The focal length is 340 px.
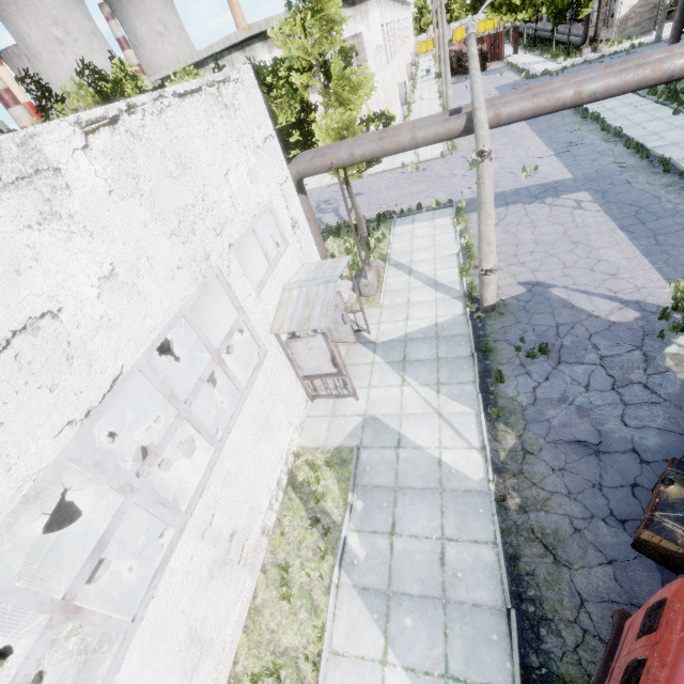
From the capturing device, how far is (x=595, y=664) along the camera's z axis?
5062mm

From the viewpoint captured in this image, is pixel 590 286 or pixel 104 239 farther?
pixel 590 286

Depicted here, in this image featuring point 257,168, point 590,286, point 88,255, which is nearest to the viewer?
point 88,255

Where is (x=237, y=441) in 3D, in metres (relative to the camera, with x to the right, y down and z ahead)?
(-2.13, 2.05, 7.00)

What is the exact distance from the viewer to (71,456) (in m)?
4.07

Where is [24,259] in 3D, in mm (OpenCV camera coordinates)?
(-3495, -911, 3760)

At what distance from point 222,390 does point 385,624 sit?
8.35 metres

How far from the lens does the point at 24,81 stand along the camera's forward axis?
14359 millimetres

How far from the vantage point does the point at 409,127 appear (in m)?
10.6

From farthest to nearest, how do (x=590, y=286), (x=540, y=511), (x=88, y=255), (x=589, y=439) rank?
(x=590, y=286) > (x=589, y=439) > (x=540, y=511) > (x=88, y=255)

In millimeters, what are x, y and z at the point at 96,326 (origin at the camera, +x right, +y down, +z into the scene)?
(-3197, -202, 4457)

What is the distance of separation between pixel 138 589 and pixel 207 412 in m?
4.89

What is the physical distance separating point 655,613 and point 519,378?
5.82 metres

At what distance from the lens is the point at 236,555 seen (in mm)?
6668

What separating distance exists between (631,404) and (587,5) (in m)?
45.5

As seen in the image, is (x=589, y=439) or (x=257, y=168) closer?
(x=589, y=439)

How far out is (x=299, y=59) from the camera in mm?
13203

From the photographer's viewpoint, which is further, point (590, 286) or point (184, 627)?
point (590, 286)

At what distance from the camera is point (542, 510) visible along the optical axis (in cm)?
669

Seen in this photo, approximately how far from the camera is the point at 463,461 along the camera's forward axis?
309 inches

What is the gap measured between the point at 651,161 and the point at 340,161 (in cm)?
1499

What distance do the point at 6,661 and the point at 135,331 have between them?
324 inches

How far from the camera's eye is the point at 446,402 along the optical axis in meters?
9.13
